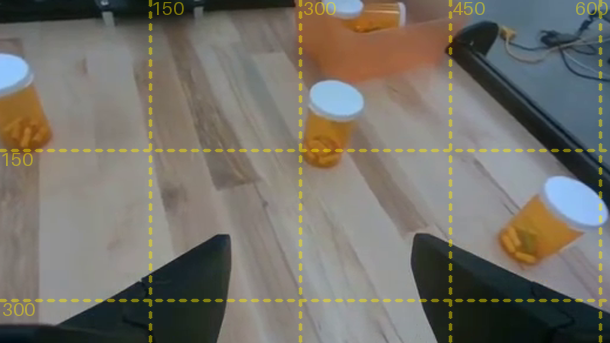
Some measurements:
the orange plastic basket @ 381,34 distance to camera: 40.8 centimetres
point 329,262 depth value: 28.8 centimetres
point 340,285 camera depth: 27.7 centimetres
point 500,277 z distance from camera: 7.6 centimetres
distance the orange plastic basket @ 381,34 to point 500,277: 37.3 centimetres
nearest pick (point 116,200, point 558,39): point 116,200
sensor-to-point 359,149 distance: 37.7 centimetres
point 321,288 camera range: 27.3 centimetres
